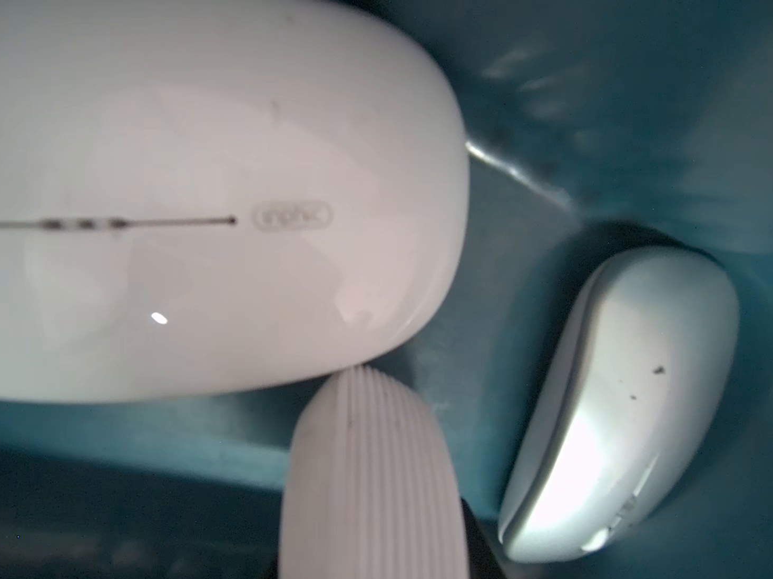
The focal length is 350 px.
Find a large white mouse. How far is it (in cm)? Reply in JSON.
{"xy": [644, 353], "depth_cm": 9.5}
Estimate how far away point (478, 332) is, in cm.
10.5
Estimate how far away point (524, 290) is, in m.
0.10
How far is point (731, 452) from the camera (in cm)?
11.6
